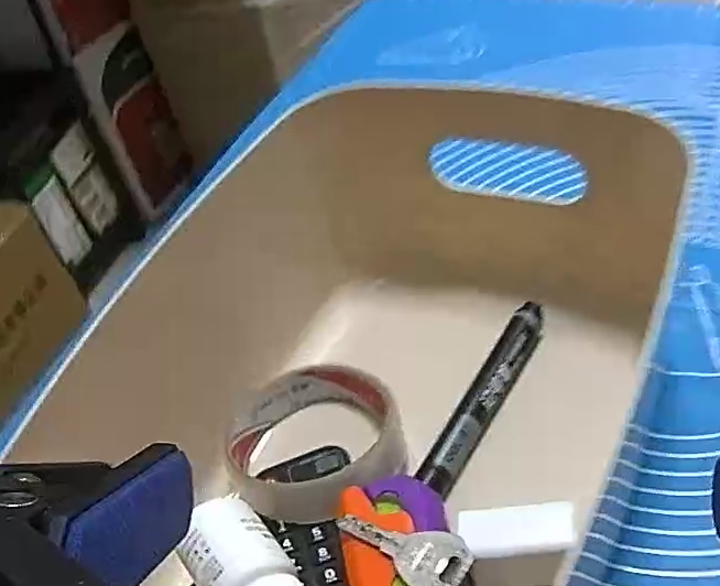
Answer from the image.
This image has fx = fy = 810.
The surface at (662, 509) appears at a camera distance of 0.332 meters.
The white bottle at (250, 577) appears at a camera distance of 0.298 meters.
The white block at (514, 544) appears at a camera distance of 0.297 meters.
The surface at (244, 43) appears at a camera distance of 1.103 meters.
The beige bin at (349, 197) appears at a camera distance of 0.436 meters.
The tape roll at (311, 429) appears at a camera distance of 0.410 meters.
